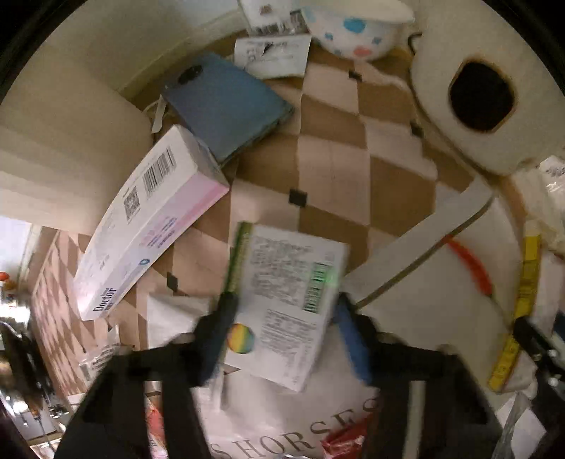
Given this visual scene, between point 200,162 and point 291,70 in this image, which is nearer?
point 200,162

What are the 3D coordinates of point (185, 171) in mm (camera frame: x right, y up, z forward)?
(-60, 42, 122)

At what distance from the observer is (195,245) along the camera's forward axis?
164 mm

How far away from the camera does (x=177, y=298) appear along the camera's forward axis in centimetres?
15.9

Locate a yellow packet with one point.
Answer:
[526,300]

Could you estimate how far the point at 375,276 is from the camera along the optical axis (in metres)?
0.138

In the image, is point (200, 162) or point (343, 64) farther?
point (343, 64)

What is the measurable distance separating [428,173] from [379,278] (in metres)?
0.093

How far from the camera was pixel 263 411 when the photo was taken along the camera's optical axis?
13.9cm

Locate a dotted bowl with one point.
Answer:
(353, 31)

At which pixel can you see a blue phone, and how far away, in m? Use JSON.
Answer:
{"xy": [226, 105], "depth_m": 0.157}

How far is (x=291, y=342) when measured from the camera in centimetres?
11.3

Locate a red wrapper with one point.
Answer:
(342,441)

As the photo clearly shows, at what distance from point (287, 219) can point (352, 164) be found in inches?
2.56

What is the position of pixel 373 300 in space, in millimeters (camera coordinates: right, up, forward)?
(66, -45, 136)

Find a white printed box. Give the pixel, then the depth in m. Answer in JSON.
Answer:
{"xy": [286, 300], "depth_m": 0.119}

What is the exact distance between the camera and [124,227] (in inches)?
5.23

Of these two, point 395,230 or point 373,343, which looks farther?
point 395,230

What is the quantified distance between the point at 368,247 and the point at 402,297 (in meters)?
0.046

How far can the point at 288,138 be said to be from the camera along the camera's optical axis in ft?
0.526

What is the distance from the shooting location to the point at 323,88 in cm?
16.1

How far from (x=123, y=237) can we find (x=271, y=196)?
122 millimetres
